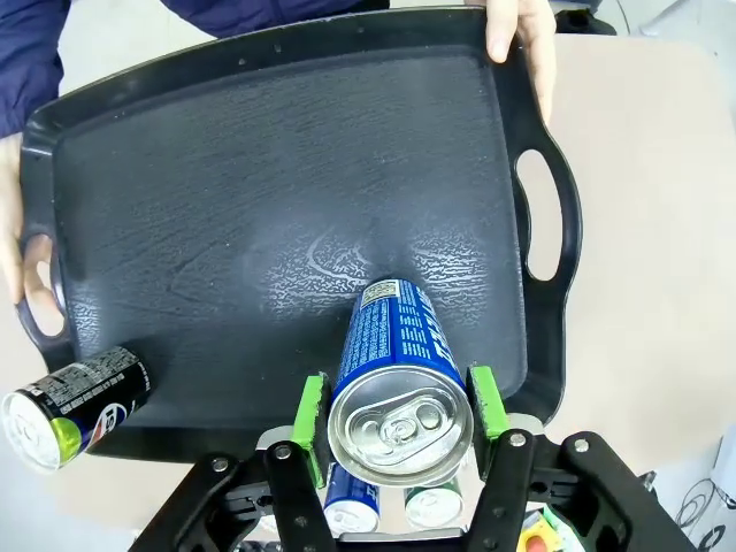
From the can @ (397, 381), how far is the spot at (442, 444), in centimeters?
3 centimeters
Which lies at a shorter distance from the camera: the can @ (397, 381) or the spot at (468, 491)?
the can @ (397, 381)
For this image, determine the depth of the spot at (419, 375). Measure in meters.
0.14 meters
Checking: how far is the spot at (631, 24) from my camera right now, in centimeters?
101 centimeters
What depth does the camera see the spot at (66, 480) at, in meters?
0.51 meters
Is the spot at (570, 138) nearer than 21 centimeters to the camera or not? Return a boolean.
false
